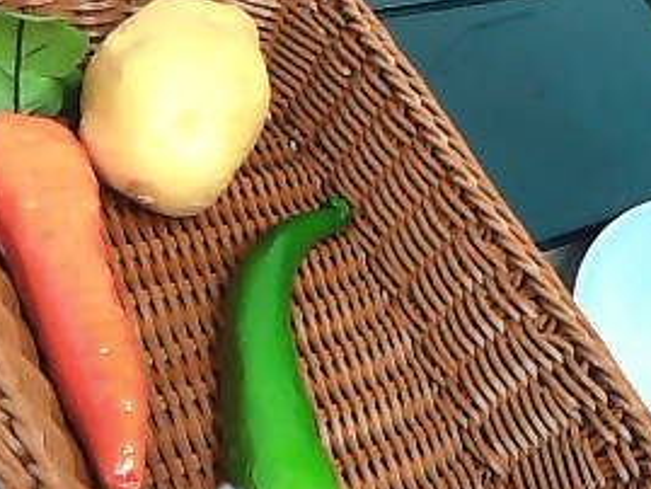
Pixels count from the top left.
**Question:** If I'm looking through this camera, how far away is the spot at (402, 226)? I need it in cm. Roughly is fine. Spell it out.
**Answer:** Forty-three centimetres

**Question:** Tell me the distance from the camera to the spot at (32, 32). I need it in cm. Roughly is fine. Spell it out.
**Answer:** Forty centimetres

**Question:** Calculate the distance from the spot at (402, 226) to the spot at (369, 100). I need it in cm. Roughly is fine. Spell it out.
**Answer:** Five centimetres

**Question:** What's the distance to the spot at (415, 102) from the camera position? I need it in cm. Roughly is fine. Spell it out.
**Answer:** Forty-three centimetres

